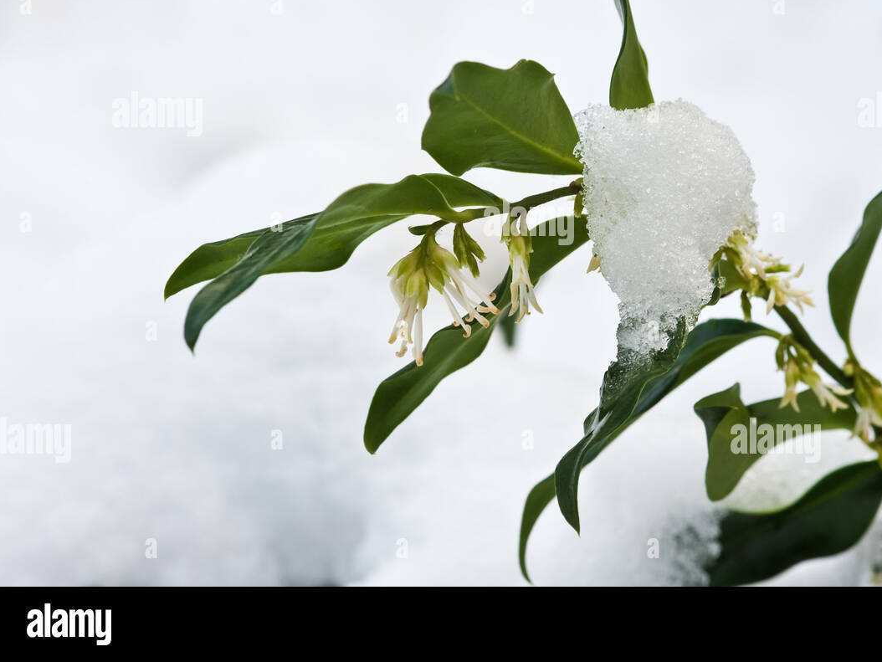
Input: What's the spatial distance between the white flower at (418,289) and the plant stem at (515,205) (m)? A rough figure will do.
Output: 0.02 m
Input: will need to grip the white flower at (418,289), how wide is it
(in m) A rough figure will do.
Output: 0.02 m
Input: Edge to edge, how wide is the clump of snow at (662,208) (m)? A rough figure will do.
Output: 0.03 m
